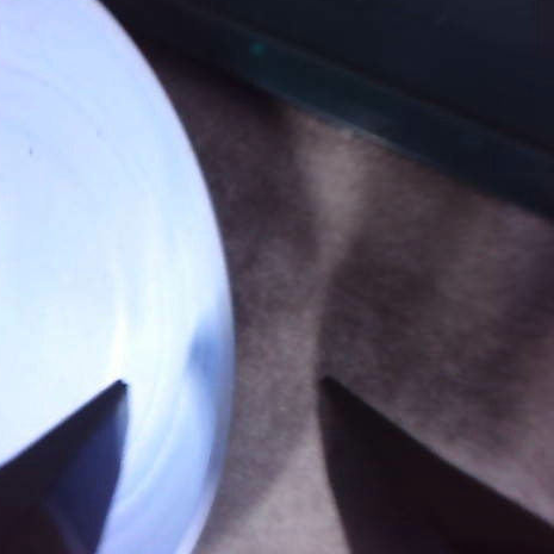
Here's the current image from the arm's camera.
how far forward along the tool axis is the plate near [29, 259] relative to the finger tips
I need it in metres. About 0.029 m
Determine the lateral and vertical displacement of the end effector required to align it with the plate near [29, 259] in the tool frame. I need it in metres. Left 0.051 m, up 0.023 m
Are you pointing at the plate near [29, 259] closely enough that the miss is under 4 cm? No
